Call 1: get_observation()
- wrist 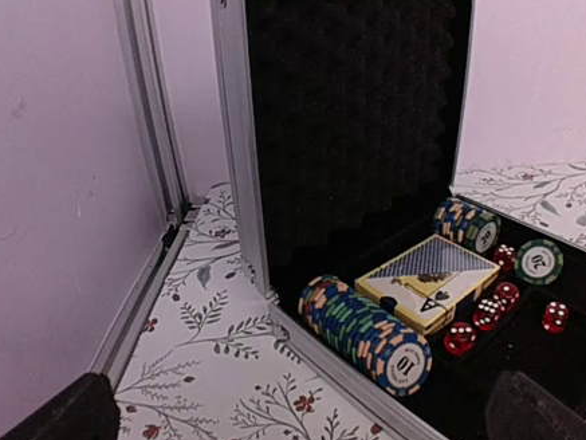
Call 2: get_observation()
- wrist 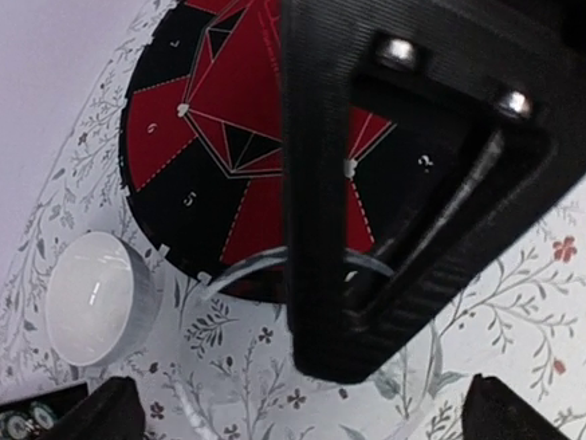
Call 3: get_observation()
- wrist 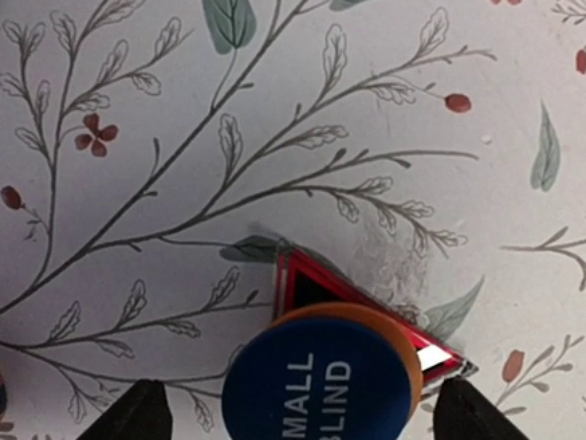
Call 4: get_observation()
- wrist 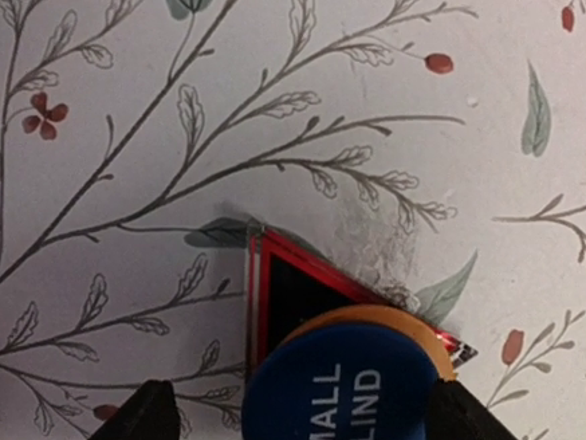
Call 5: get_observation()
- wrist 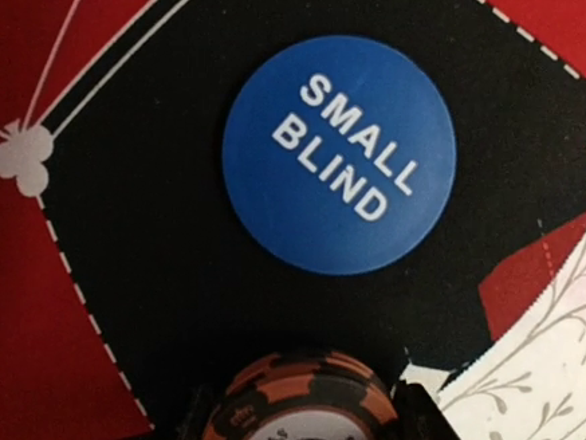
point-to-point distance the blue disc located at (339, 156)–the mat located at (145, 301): 52 mm.
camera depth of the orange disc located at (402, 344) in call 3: 113 mm.
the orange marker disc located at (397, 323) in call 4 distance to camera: 99 mm.
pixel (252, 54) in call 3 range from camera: 116 mm.
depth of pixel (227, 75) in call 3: 116 mm.
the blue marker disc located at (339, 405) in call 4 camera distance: 95 mm.
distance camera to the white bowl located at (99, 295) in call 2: 399 mm.
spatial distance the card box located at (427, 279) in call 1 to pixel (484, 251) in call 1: 77 mm.
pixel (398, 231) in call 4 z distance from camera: 114 mm.
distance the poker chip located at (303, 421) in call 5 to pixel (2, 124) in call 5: 88 mm.
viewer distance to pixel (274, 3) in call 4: 103 mm.
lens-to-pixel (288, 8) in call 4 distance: 103 mm.
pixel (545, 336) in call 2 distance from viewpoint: 260 mm.
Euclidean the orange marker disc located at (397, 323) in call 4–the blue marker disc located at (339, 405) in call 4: 22 mm.
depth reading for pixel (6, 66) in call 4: 97 mm.
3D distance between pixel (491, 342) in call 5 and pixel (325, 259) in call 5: 49 mm.
